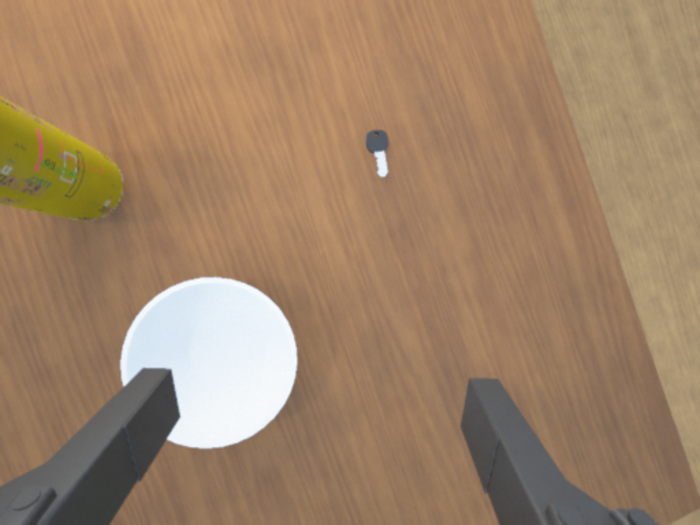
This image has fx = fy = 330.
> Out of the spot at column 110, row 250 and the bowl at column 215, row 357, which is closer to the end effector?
The bowl.
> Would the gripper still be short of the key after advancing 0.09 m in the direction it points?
Yes.
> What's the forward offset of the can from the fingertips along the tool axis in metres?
About 0.091 m.
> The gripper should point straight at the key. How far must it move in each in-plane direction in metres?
Right 0.030 m, up 0.080 m.
